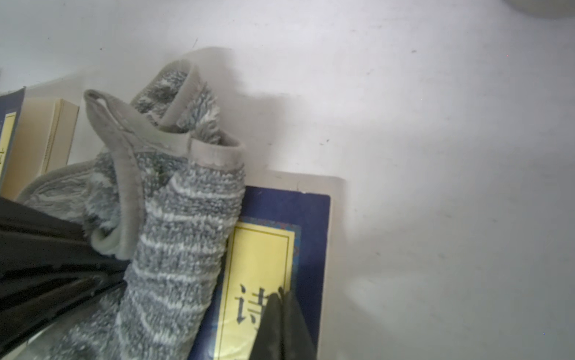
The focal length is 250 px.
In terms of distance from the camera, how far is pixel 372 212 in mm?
109

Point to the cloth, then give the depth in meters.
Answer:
[172, 253], 0.099 meters

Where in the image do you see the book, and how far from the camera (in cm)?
(313, 221), 10.9 cm

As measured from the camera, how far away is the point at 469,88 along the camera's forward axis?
103 mm

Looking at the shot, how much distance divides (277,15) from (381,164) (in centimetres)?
9.0

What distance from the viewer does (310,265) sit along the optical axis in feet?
0.358

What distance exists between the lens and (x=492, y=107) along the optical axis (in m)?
0.100

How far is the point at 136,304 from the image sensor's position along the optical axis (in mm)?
103

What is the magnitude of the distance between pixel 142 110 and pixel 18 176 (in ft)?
0.389

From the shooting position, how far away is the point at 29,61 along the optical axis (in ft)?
0.631

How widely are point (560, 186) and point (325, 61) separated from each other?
10.0 cm

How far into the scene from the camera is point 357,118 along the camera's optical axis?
4.44 inches

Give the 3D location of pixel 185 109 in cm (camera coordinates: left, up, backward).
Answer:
(4.7, 3.0, -10.8)

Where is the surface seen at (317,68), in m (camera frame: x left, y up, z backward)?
(-0.014, 0.051, -0.119)

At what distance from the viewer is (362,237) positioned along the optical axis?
110 millimetres

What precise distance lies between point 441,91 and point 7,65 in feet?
1.096
